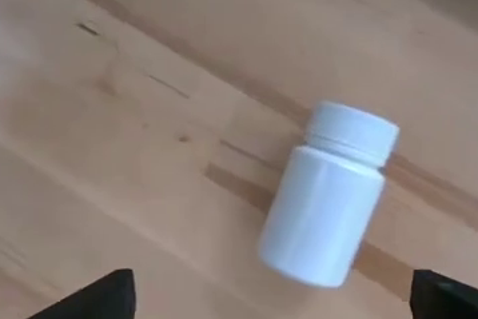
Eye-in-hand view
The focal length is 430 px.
State whether the fingertips appear to the right or left of the white bottle @ 333,182 in the image. Format: JSON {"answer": "left"}
Moving left or right — which one takes the gripper toward the white cap @ 351,132? Format: JSON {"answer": "right"}
Tell me whether the white cap @ 351,132 needs to go down or up in the image to reach the white bottle @ 333,182. Format: JSON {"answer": "down"}
gripper goes 100 millimeters forward, fingertips short of the white bottle @ 333,182? Format: JSON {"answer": false}
Would the fingertips move past the white cap @ 351,132 with the gripper advancing 140 millimeters? Format: JSON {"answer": true}
